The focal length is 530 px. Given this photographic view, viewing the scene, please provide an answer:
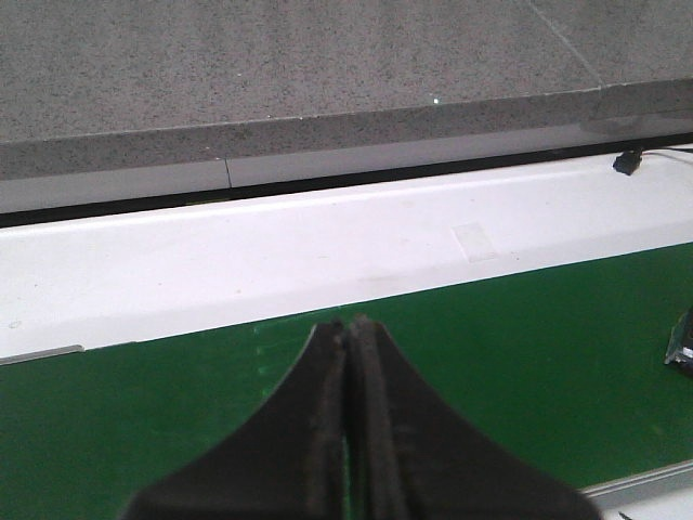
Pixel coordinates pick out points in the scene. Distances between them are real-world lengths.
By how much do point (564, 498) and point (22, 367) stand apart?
0.367 metres

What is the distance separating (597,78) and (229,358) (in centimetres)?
43.7

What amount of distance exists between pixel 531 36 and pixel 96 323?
0.520m

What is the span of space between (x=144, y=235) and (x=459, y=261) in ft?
0.973

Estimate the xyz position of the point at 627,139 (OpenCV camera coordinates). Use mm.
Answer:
(315, -109, 602)

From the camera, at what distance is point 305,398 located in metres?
0.082

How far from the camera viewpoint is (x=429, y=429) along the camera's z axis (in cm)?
7.2

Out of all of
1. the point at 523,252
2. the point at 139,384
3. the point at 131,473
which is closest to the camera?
the point at 131,473

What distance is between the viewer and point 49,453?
11.92 inches

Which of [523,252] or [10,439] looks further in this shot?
[523,252]

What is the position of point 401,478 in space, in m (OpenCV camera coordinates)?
(0.006, 0.027, 0.060)

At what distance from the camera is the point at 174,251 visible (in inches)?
19.34

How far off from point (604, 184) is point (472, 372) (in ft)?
1.074

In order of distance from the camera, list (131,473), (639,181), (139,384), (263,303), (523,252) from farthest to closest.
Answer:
(639,181)
(523,252)
(263,303)
(139,384)
(131,473)

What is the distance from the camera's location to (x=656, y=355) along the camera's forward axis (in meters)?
0.348

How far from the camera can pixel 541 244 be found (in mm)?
505

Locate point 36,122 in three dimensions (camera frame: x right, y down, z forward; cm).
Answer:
(-26.9, -9.7, 46.2)

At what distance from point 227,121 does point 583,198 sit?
1.188 ft

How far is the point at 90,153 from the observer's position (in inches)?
18.30

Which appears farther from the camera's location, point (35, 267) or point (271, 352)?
point (35, 267)

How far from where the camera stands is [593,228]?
0.521m

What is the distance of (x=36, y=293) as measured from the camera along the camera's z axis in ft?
1.498
